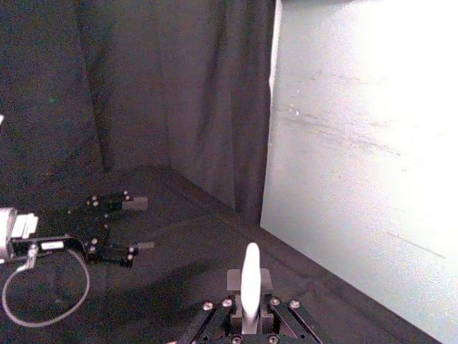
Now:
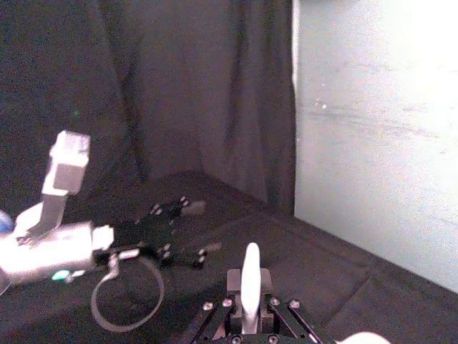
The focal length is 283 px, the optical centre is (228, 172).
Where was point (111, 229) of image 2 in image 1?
[36, 218]
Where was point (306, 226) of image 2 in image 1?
[260, 232]
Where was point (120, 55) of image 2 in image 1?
[89, 39]
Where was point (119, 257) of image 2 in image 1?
[41, 248]
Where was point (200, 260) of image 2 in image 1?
[129, 258]
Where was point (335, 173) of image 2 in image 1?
[302, 181]
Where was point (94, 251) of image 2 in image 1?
[12, 239]
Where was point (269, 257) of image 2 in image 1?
[214, 261]
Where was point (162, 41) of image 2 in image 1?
[135, 30]
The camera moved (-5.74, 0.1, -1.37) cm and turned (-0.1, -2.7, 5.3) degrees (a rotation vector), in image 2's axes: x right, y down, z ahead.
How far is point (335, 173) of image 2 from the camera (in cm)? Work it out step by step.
In image 1: (302, 181)
Lens distortion: small
Without the rotation = (302, 181) rotated by (0.1, 2.7, -5.3) degrees = (317, 173)
Shift in x = 317 - 335 = -18 px
Pixels from centre = 317 - 228 = 89 px
Depth = (focal length * move right - pixels from centre * move ahead) / shift = (283 * (-5.74) - 89 * (-1.37)) / (-18) = (-1624.42 - (-121.93)) / (-18) = -1502.49 / (-18) = 83.5 cm
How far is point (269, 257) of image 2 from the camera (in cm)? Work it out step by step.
In image 1: (214, 261)
Lens distortion: small
Without the rotation = (214, 261) rotated by (0.1, 2.7, -5.3) degrees = (236, 261)
Shift in x = 236 - 269 = -33 px
Pixels from centre = 236 - 228 = 8 px
Depth = (focal length * move right - pixels from centre * move ahead) / shift = (283 * (-5.74) - 8 * (-1.37)) / (-33) = (-1624.42 - (-10.96)) / (-33) = -1613.46 / (-33) = 48.9 cm
